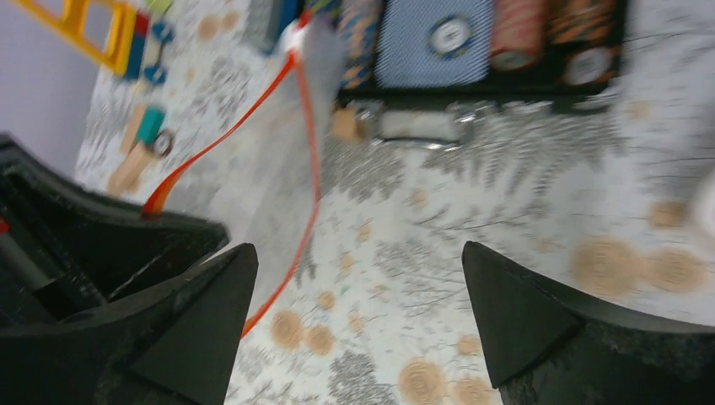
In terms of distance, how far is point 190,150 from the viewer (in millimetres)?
474

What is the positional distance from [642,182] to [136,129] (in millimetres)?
585

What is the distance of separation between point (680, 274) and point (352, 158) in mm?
276

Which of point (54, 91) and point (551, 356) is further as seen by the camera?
point (54, 91)

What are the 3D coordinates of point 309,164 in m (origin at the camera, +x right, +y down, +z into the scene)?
(-0.055, -0.046, 0.391)

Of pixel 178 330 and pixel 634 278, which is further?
pixel 634 278

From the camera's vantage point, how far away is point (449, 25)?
312 millimetres

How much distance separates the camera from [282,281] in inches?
15.20

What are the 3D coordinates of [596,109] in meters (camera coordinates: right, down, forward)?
(0.183, -0.075, 0.280)

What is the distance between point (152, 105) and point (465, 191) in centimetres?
46.3

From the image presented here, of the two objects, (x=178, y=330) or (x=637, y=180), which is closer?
(x=178, y=330)

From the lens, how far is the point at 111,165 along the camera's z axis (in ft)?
1.791

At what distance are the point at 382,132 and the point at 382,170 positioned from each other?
37 millimetres

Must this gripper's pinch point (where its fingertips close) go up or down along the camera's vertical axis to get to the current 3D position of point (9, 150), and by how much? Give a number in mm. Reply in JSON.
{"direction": "up", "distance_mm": 42}

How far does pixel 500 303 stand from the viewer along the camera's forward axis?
4.36 inches

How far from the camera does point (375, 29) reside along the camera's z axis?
342mm

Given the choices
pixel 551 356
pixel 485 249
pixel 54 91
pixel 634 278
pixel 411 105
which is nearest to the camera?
pixel 551 356

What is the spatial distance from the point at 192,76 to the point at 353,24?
0.273m

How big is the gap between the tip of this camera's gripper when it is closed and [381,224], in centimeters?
19.9

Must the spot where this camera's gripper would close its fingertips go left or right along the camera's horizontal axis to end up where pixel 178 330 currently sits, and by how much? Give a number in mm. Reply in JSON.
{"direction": "left", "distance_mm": 43}

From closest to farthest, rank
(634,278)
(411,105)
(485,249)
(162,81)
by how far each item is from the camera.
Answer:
1. (485,249)
2. (634,278)
3. (411,105)
4. (162,81)

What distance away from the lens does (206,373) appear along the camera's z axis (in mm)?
103

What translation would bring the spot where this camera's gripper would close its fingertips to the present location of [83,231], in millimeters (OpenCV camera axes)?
(-128, -7, 18)

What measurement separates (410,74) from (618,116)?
16.8 cm

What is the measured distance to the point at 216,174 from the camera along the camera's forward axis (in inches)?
17.67

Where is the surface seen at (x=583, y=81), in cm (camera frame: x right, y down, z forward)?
(16.6, -9.3, 26.8)

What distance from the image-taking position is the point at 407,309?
325mm
